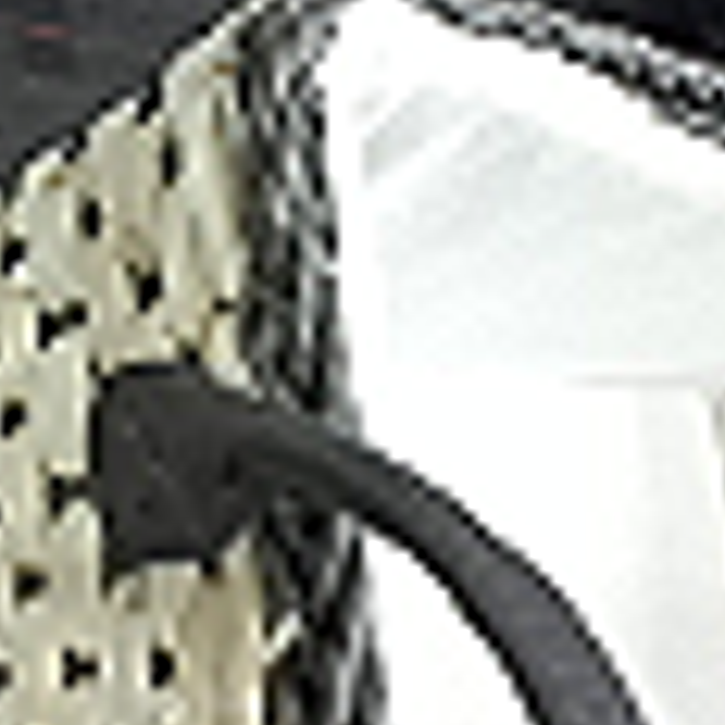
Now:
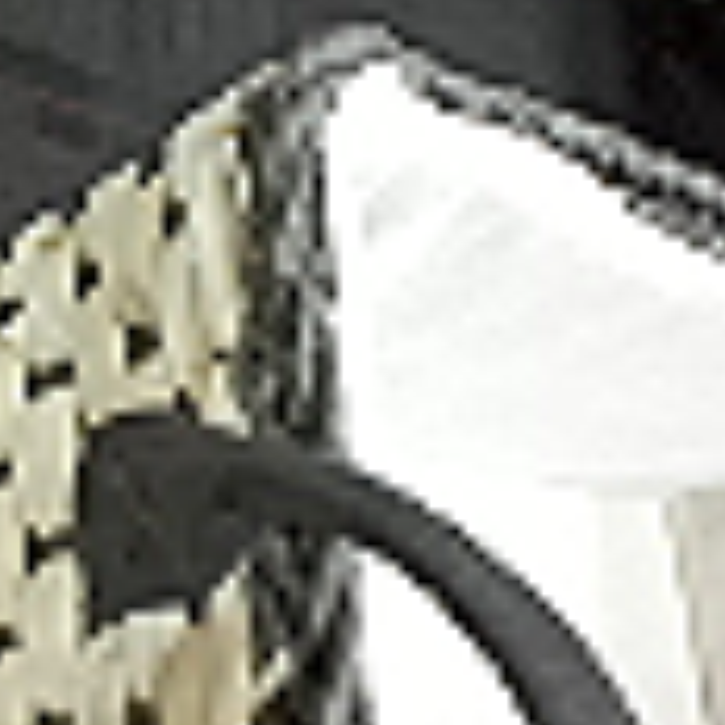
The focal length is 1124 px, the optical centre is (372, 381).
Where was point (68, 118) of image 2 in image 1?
[48, 45]
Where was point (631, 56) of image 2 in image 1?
out of view
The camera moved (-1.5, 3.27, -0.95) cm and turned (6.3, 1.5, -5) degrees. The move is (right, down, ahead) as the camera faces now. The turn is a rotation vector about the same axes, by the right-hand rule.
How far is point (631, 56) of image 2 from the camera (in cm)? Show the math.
Match in image 1: out of view, so can't triangulate
Estimated depth ~ 220.6 cm
